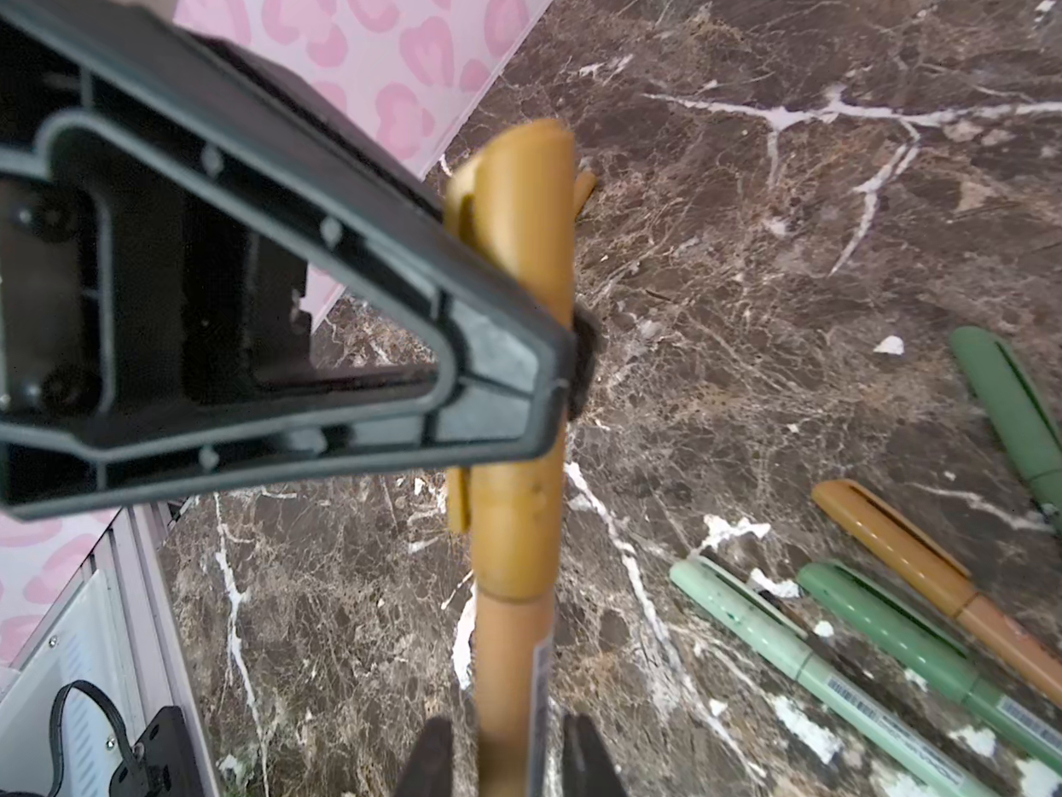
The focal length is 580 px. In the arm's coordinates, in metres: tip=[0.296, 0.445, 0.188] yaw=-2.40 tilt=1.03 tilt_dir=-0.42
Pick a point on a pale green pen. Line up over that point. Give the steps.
Pale green pen: pixel (765, 629)
Going straight down, the gripper lands at: (495, 700)
Offset right in the image ≈ 0.015 m
Offset up in the image ≈ 0.015 m
Image right, in the arm's axes = (cos(yaw), sin(yaw)) = (cos(-2.40), sin(-2.40)) = (-0.737, -0.675)
Image up, in the arm's axes = (-sin(yaw), cos(yaw)) = (0.675, -0.737)
Move = offset right × image right + offset up × image up = 0.015 × (-0.737, -0.675) + 0.015 × (0.675, -0.737) = (-0.001, -0.021) m
New position = tip + move = (0.296, 0.445) + (-0.001, -0.021) = (0.295, 0.424) m
Distance to move = √((-0.001)² + (-0.021)²) = 0.021 m
Lined up before moving (within 0.02 m)? 0.021 ≥ 0.02, so no
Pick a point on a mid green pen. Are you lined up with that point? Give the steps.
Mid green pen: pixel (902, 632)
Going straight down, the gripper lands at: (495, 700)
Offset right in the image ≈ 0.060 m
Offset up in the image ≈ 0.013 m
Image right, in the arm's axes = (cos(yaw), sin(yaw)) = (cos(-2.40), sin(-2.40)) = (-0.737, -0.675)
Image up, in the arm's axes = (-sin(yaw), cos(yaw)) = (0.675, -0.737)
Move = offset right × image right + offset up × image up = 0.060 × (-0.737, -0.675) + 0.013 × (0.675, -0.737) = (-0.035, -0.050) m
New position = tip + move = (0.296, 0.445) + (-0.035, -0.050) = (0.261, 0.395) m
Distance to move = √((-0.035)² + (-0.050)²) = 0.061 m
Lined up (within 0.02 m)? 0.061 ≥ 0.02, so no
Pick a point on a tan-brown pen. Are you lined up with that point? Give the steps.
Tan-brown pen: pixel (873, 522)
Going straight down, the gripper lands at: (495, 700)
Offset right in the image ≈ 0.060 m
Offset up in the image ≈ 0.049 m
Image right, in the arm's axes = (cos(yaw), sin(yaw)) = (cos(-2.40), sin(-2.40)) = (-0.737, -0.675)
Image up, in the arm's axes = (-sin(yaw), cos(yaw)) = (0.675, -0.737)
Move = offset right × image right + offset up × image up = 0.060 × (-0.737, -0.675) + 0.049 × (0.675, -0.737) = (-0.011, -0.077) m
New position = tip + move = (0.296, 0.445) + (-0.011, -0.077) = (0.285, 0.368) m
Distance to move = √((-0.011)² + (-0.077)²) = 0.078 m
Lined up (within 0.02 m)? 0.078 ≥ 0.02, so no
